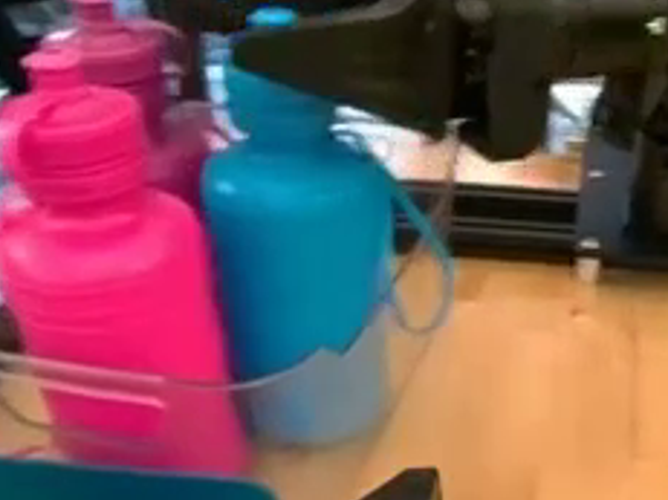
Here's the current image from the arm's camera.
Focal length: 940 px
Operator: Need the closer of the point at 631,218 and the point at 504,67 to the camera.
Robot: the point at 504,67
